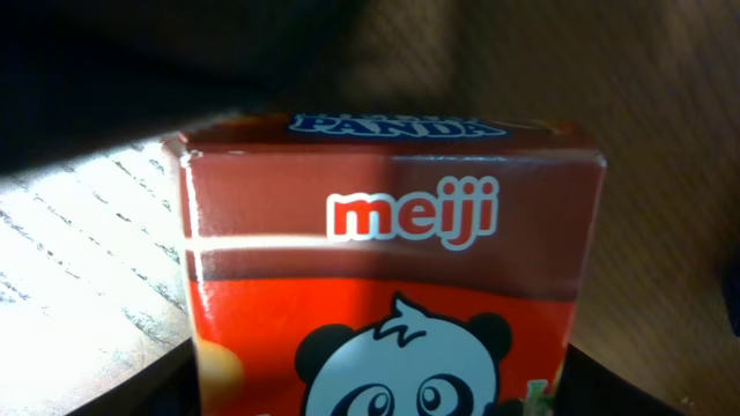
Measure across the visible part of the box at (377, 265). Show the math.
Actual span ≈ 6.4 cm
Edge pixels: (185, 265), (583, 265)
Apparent span = 583 − 185 = 398 px
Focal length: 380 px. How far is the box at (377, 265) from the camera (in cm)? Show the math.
Distance from the camera = focal length × actual span / apparent span = 380 × 6.4 / 398 = 6.1 cm
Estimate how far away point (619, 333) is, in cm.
12.3
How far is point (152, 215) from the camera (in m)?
0.087
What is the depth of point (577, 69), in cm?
9.5
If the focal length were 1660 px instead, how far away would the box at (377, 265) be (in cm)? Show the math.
Distance from the camera = focal length × actual span / apparent span = 1660 × 6.4 / 398 = 26.7 cm
